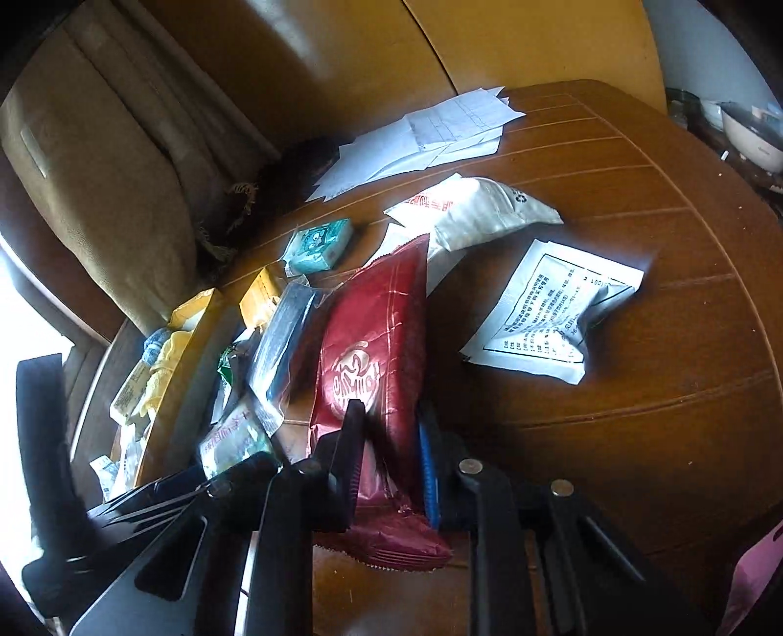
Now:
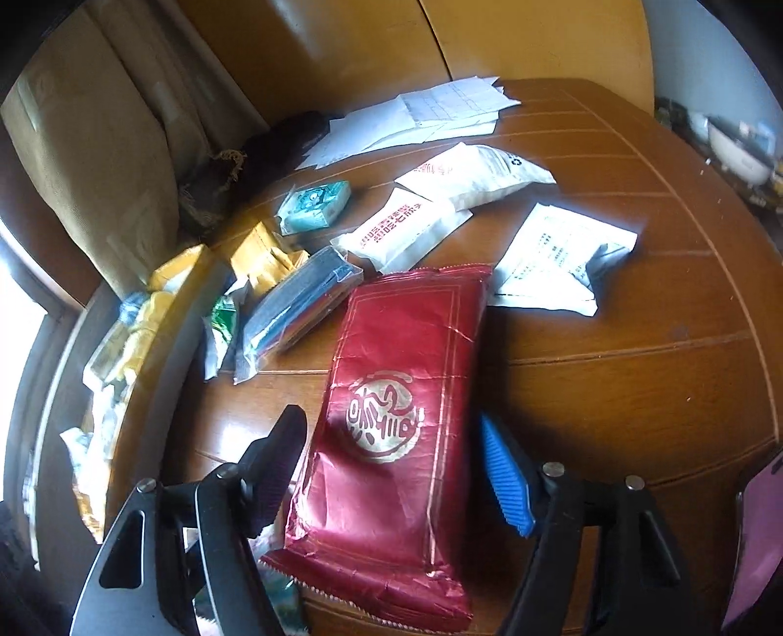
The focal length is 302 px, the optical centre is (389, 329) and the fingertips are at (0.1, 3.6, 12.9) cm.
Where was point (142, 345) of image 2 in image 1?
[161, 385]
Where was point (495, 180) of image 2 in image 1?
[498, 218]
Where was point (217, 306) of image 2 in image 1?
[222, 359]
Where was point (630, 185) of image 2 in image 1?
[642, 202]
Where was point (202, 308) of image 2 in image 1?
[216, 352]
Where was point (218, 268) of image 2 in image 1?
[229, 312]
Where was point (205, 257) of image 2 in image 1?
[216, 301]
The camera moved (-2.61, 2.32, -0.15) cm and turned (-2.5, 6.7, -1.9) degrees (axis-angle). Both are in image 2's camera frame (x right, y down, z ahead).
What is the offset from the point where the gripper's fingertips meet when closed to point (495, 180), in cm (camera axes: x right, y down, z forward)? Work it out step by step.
Same point in image 1: (498, 218)
Lens distortion: too large to triangulate
Depth by eye ~ 14.8 cm
Right of the camera ~ 6.0 cm
Down from the camera ~ -8.5 cm
From the fingertips = (right, down, depth) - fingertips = (6.0, -8.5, 14.8) - (0.1, 3.6, 12.9) = (5.9, -12.1, 1.9) cm
Would the fingertips close on that exact spot? no
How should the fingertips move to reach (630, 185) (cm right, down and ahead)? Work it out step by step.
Same point in image 1: (642, 202)
Lens distortion: too large to triangulate
Depth by eye ~ 16.0 cm
Right of the camera ~ 19.0 cm
Down from the camera ~ -11.4 cm
From the fingertips = (right, down, depth) - fingertips = (19.0, -11.4, 16.0) - (0.1, 3.6, 12.9) = (18.9, -15.0, 3.1) cm
Would the fingertips close on that exact spot? no
